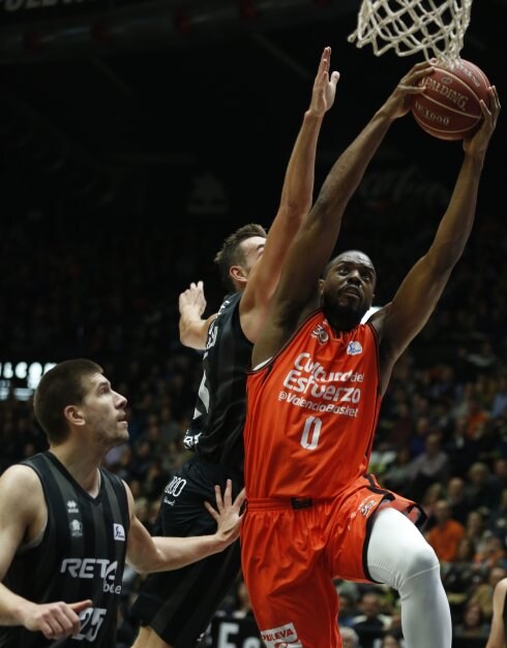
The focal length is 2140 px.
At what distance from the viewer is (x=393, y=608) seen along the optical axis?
63.2ft

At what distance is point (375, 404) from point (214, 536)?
95cm

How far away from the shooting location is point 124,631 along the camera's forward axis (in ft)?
62.5

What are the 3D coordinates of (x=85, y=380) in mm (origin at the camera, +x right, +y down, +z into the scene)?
(-675, 228, 8596)

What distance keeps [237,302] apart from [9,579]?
2.55 meters

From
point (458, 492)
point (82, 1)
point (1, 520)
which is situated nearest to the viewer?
point (1, 520)

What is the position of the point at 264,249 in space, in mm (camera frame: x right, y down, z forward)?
(49, -336, 9664)

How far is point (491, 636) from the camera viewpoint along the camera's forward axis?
10327 millimetres

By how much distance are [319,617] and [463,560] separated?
11894 mm

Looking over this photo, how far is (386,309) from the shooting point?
9375 millimetres

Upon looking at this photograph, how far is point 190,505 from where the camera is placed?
10125mm

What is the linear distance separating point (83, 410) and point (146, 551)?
852 millimetres

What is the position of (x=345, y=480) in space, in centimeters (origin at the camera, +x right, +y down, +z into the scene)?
(38, 64, 882)

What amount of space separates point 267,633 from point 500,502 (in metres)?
13.7

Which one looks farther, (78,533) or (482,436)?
(482,436)

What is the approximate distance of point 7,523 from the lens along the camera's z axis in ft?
25.2

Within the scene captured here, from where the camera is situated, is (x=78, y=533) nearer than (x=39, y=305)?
Yes

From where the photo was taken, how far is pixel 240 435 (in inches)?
393

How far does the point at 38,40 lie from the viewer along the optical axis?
32.4 m

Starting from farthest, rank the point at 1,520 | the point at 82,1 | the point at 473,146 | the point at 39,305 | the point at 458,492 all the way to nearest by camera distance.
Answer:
1. the point at 39,305
2. the point at 82,1
3. the point at 458,492
4. the point at 473,146
5. the point at 1,520

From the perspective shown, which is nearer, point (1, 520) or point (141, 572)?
point (1, 520)

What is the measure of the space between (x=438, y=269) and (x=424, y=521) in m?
1.06

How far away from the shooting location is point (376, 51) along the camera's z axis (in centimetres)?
984
